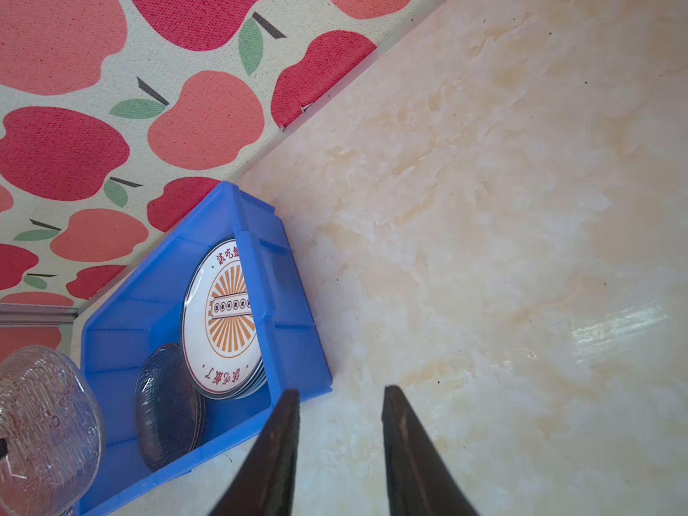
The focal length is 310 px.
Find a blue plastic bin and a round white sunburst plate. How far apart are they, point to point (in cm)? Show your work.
Blue plastic bin: at (137, 321), depth ~ 50.7 cm
Round white sunburst plate: at (220, 344), depth ~ 38.9 cm
Offset in the image plane ~ 18.3 cm
Depth offset = 50.7 - 38.9 = 11.8 cm
Straight-line distance = sqrt(offset in the image plane**2 + depth offset**2) = sqrt(18.3**2 + 11.8**2) = 21.8 cm
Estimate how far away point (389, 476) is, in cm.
8.4
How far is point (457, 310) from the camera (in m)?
0.28
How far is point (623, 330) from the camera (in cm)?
21.7
